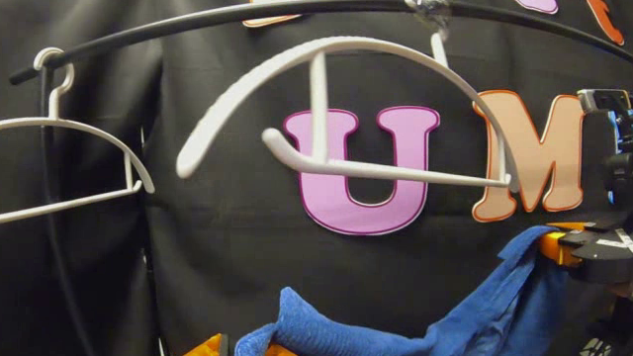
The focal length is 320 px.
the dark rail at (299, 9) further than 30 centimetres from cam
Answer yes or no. No.
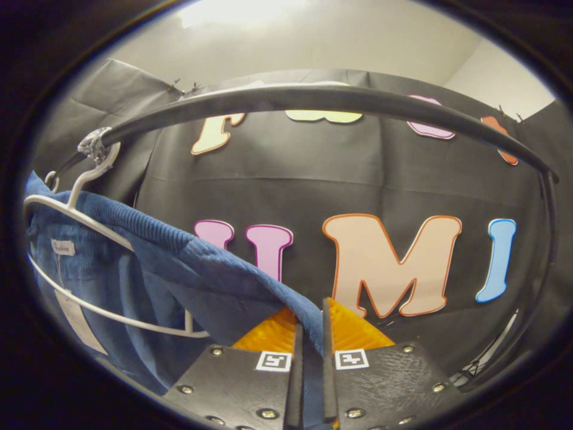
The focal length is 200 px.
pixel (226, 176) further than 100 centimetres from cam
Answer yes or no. No.
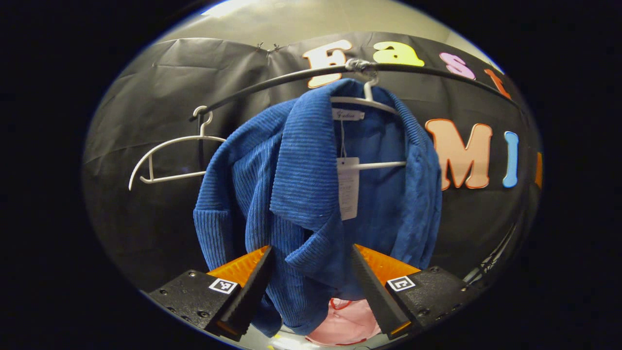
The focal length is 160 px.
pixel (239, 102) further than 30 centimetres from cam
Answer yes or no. Yes.
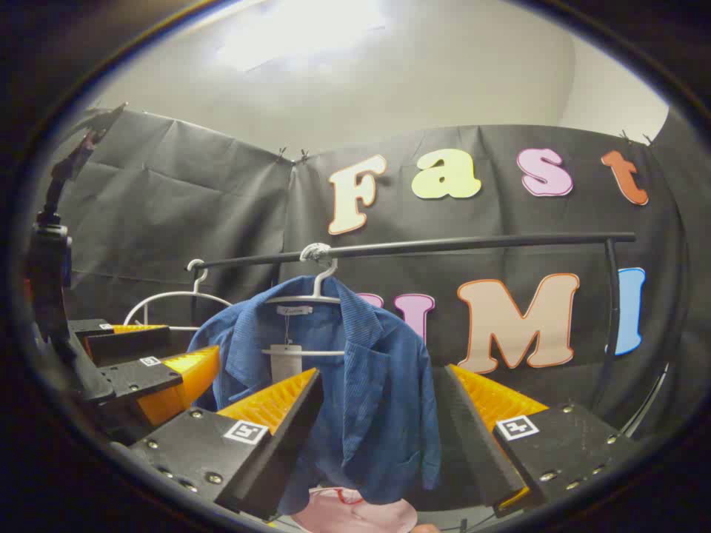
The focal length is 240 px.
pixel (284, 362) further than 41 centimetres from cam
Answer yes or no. No.
